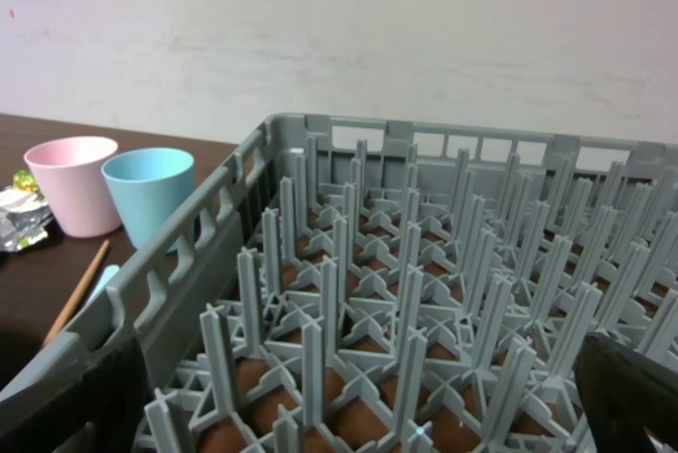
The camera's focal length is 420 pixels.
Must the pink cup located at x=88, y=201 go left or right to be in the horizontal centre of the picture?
right
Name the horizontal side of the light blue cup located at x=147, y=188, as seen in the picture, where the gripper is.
right
